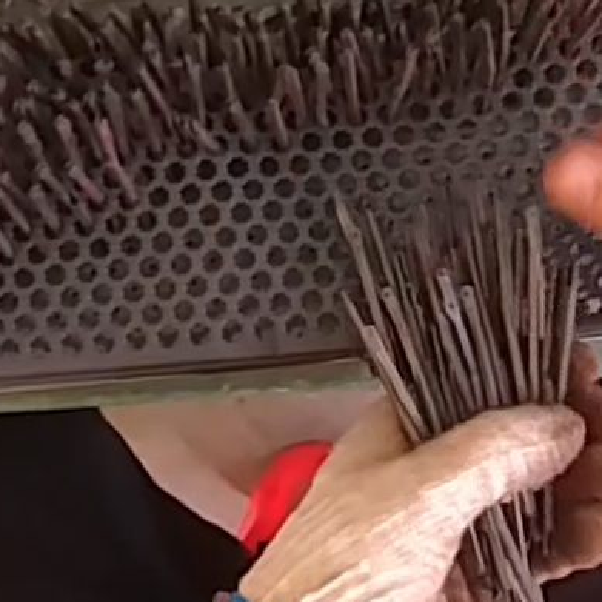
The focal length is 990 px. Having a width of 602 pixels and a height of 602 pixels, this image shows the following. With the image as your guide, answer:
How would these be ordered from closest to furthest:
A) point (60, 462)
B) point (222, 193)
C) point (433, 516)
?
point (433, 516) < point (222, 193) < point (60, 462)

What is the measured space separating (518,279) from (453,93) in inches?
3.34

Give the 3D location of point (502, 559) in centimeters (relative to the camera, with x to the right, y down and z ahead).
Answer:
(6.5, 8.4, 32.9)

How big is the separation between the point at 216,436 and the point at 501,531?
0.705 metres

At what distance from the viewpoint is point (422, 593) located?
0.306 metres

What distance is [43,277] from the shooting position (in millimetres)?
368

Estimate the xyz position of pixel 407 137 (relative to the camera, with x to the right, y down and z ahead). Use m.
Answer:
(0.040, -0.062, 0.378)

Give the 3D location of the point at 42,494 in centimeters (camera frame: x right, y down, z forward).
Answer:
(-14.6, 10.9, 55.9)

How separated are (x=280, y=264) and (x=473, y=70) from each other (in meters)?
0.107

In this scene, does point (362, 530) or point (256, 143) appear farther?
point (256, 143)

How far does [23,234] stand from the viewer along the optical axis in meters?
0.370

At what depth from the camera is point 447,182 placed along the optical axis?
37.3 cm

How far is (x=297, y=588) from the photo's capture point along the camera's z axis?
12.02 inches

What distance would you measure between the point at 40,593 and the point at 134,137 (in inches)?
11.72

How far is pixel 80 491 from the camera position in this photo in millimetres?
578

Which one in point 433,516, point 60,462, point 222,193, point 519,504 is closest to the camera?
point 433,516

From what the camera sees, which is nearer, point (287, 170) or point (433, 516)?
point (433, 516)

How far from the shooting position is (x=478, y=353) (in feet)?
1.108

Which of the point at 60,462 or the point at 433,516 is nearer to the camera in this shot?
the point at 433,516

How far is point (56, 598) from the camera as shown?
55.2cm

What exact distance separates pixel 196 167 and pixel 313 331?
0.076 metres

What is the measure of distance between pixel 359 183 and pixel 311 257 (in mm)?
34

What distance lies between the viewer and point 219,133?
371mm
